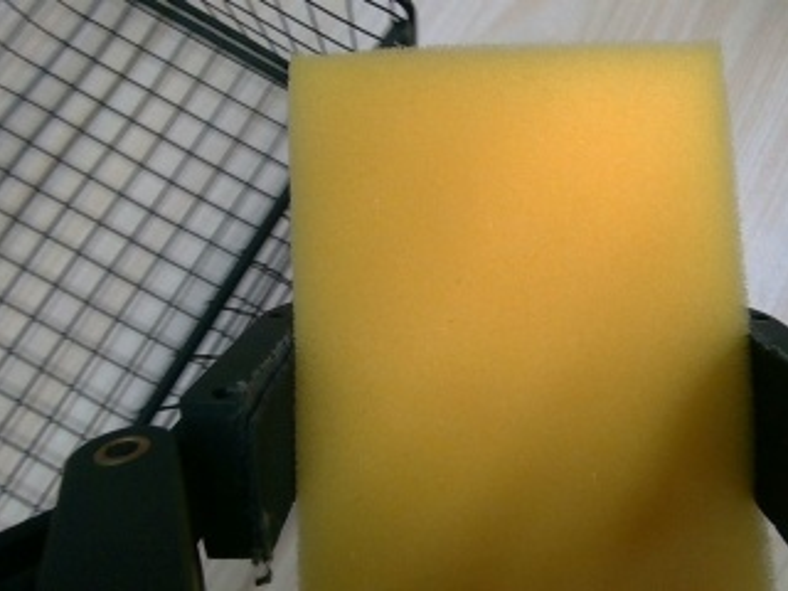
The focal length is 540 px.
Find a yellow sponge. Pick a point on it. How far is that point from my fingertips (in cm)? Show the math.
Where the fingertips would meet: at (508, 331), depth ≈ 11.4 cm
Yellow sponge: at (523, 395), depth ≈ 7.6 cm
Forward = object depth − fingertip depth = 7.6 − 11.4 = -3.8 cm
Right of the fingertips ≈ -0.1 cm
Down from the fingertips ≈ 0.7 cm
Total distance = √(forward² + right² + down²) = √((-3.8)² + (-0.1)² + 0.7²) = 3.9 cm
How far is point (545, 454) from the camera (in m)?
0.076
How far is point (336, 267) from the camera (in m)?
0.078
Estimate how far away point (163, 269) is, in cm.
19.2
